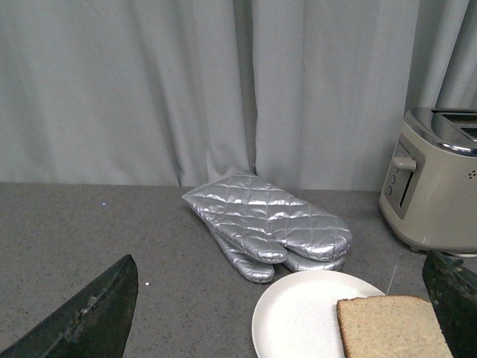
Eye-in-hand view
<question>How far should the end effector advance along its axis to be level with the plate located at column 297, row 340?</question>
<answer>approx. 18.7 cm</answer>
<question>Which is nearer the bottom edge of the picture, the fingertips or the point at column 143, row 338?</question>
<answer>the point at column 143, row 338</answer>
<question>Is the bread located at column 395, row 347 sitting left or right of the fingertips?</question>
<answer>right</answer>
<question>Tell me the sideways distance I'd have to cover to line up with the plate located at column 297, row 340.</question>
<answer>5.2 cm to the right</answer>
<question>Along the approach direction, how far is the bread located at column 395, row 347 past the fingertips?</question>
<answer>approx. 16.3 cm</answer>
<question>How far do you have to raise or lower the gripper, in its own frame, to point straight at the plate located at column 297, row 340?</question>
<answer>27.7 cm down</answer>
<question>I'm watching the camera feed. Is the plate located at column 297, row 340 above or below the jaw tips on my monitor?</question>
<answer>below</answer>
